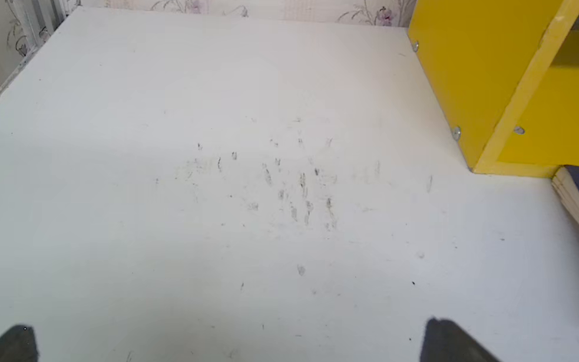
Which of point 280,262 or point 452,45 is the shorter distance from the camera?
=> point 280,262
Of point 198,59 and point 333,152, is the latter farther from the camera? (yes/no)
=> no
From the camera, how far is point 426,202?
=> around 29.8 cm
How much distance separates the camera from point 102,110?
=> around 32.7 cm
Checking: how far is point 459,146 from my camera right now?
=> around 33.7 cm
In the actual world, point 280,262 is how far from point 426,202?
=> around 11.4 cm
